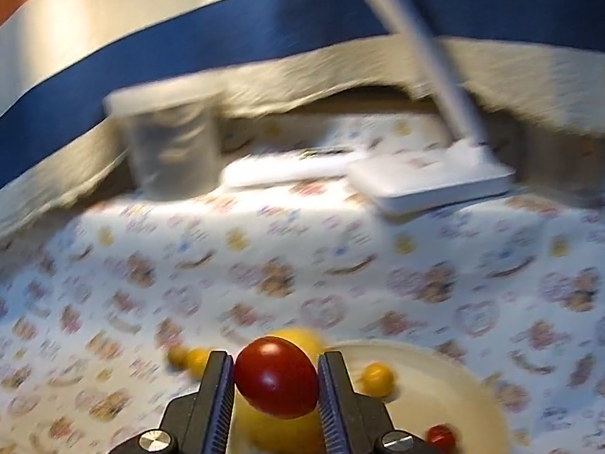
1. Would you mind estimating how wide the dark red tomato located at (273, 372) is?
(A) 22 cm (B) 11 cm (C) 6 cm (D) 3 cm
(D)
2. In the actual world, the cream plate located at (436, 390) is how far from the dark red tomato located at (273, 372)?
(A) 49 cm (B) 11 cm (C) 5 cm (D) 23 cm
(D)
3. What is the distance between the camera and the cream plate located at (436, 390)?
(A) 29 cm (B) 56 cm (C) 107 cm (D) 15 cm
(A)
